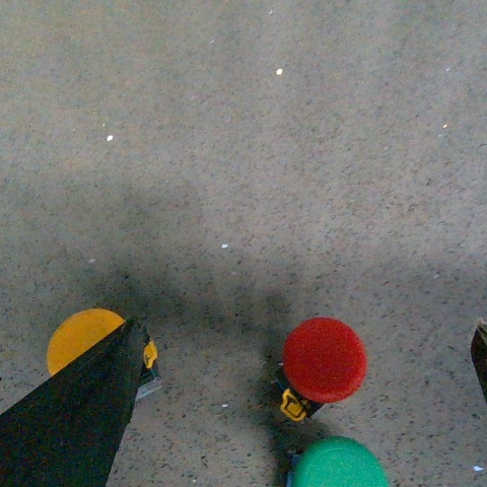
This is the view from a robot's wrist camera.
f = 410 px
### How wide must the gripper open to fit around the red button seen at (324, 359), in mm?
About 36 millimeters across.

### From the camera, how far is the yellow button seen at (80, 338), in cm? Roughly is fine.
About 18 centimeters from the camera.

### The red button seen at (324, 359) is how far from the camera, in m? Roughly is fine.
It's roughly 0.17 meters from the lens.

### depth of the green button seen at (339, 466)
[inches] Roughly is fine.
Looks like 6 inches.

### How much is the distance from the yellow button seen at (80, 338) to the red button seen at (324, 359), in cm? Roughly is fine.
Roughly 11 centimeters in a straight line.

